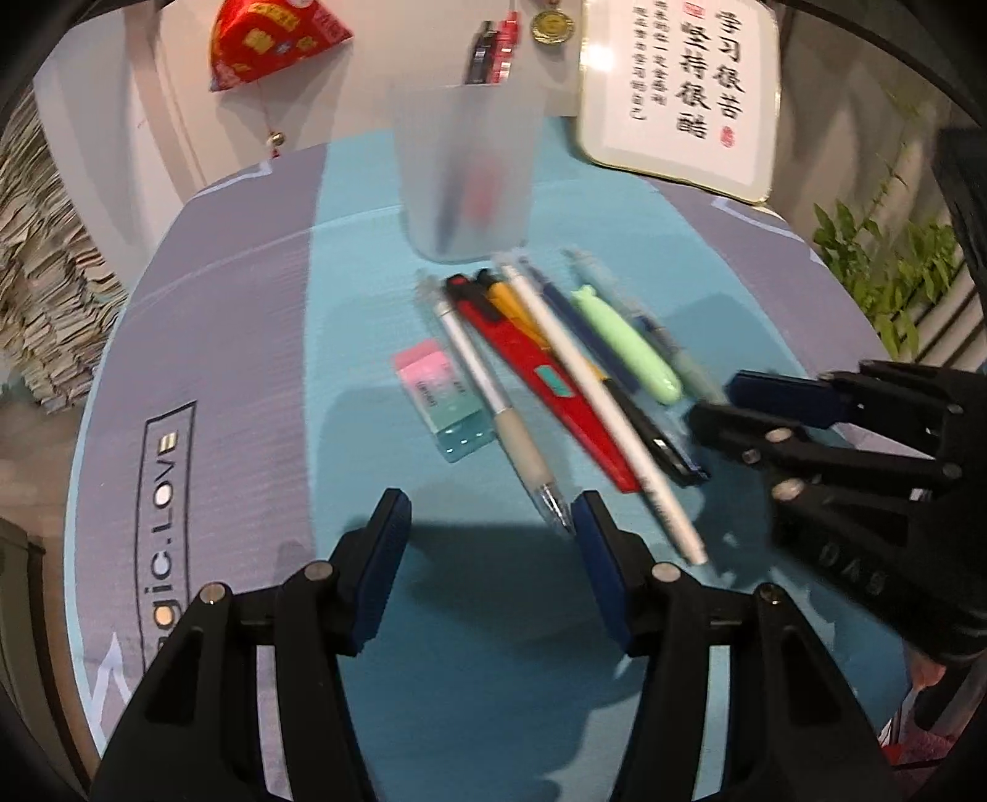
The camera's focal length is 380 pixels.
> Should a gripper that must stay clear of the frosted cup avoid moving right from the white pen at <656, 488>, as seen by the camera?
(a) no
(b) yes
a
> If a tool must reach the frosted cup from the side not facing the white pen at <656, 488>, is that right or left, from the camera's view?
(a) right
(b) left
b
> Sweeping a ruler's edge top-to-bottom across the picture, which object does it meet first, the white pen at <656, 488> or the frosted cup?
(a) the white pen
(b) the frosted cup
b
